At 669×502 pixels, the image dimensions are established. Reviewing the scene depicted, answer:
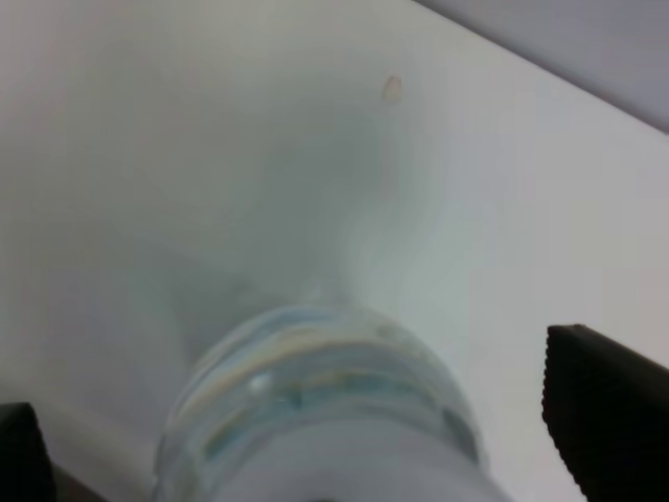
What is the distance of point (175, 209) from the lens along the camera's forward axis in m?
0.24

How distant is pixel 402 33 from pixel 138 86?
10.9 centimetres

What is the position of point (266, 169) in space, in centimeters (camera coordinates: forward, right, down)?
(24.8, -2.6, -3.4)

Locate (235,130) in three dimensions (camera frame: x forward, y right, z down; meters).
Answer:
(0.250, -0.038, -0.049)

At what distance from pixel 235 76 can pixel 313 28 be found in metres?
0.04

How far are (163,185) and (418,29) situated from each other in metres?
0.12

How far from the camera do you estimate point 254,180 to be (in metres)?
0.25

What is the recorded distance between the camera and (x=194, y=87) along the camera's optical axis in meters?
0.25

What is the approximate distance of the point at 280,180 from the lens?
0.812 ft

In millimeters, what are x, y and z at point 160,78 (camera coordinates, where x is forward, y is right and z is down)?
(251, -68, -70)

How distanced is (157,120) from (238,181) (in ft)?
0.13

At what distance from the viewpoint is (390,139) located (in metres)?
0.25

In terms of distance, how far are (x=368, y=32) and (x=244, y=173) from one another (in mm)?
78

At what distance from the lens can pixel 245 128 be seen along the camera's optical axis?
0.821ft

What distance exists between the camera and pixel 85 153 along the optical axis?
244mm

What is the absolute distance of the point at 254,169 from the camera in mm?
247

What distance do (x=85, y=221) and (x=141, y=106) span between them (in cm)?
5.0

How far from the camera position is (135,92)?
0.25 m
